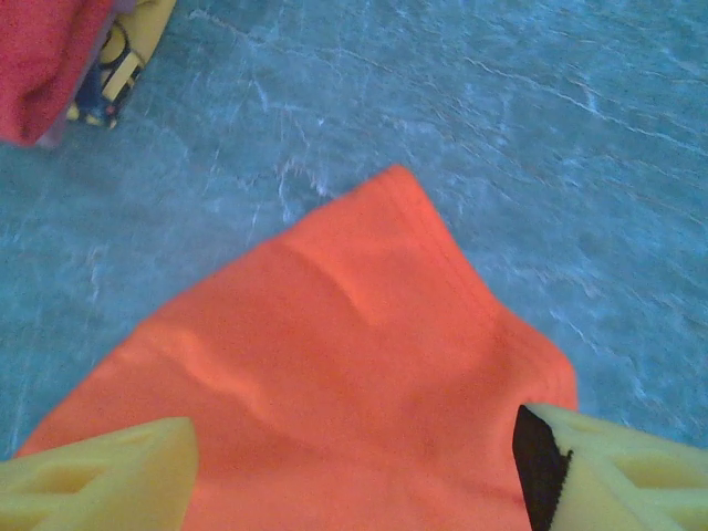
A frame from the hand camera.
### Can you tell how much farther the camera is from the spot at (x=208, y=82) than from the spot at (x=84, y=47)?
roughly 4.3 centimetres

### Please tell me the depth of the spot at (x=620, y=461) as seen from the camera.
roughly 6.9 centimetres

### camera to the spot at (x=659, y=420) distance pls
roughly 20.9 centimetres

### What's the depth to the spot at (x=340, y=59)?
roughly 20.2 centimetres

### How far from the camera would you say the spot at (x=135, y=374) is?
roughly 17.9 centimetres

